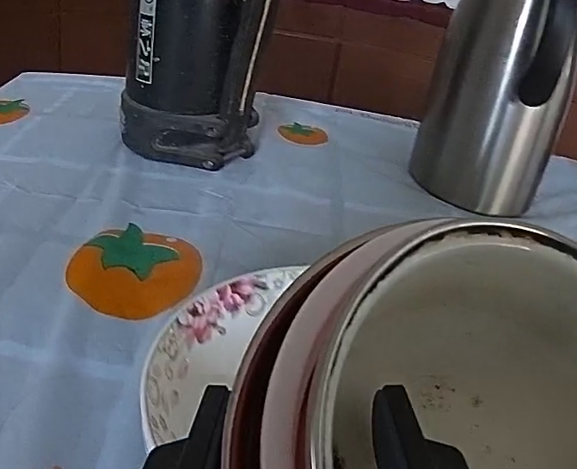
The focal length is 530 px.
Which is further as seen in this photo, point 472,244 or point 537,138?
point 537,138

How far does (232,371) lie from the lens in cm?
24.3

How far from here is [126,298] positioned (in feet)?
0.992

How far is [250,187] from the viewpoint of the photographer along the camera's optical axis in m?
0.434

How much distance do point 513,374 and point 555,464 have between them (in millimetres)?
30

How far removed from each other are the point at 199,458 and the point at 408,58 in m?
2.127

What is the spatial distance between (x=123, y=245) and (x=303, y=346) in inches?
10.76

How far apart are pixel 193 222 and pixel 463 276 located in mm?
276

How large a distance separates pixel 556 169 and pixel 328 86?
161.4 cm

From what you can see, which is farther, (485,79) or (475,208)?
(475,208)

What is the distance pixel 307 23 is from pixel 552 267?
2.038 metres

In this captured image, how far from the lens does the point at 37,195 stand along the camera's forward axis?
381 mm

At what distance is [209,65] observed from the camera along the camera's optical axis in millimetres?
408

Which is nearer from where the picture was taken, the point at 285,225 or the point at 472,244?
the point at 472,244

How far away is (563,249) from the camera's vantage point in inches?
4.90

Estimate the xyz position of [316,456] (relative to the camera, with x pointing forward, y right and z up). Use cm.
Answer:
(7.9, 0.4, -3.5)

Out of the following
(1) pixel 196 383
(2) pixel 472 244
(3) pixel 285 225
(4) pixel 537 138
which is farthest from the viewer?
(4) pixel 537 138

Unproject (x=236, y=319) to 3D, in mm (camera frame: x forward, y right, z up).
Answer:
(254, -25, -41)

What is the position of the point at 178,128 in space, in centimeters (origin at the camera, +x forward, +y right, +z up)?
(43.1, -9.2, 8.9)

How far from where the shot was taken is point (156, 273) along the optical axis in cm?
32.5

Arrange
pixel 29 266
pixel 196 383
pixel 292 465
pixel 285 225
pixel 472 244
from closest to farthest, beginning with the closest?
pixel 292 465
pixel 472 244
pixel 196 383
pixel 29 266
pixel 285 225

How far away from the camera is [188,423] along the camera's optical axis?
20.4 centimetres

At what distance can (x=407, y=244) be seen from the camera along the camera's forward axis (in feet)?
0.383
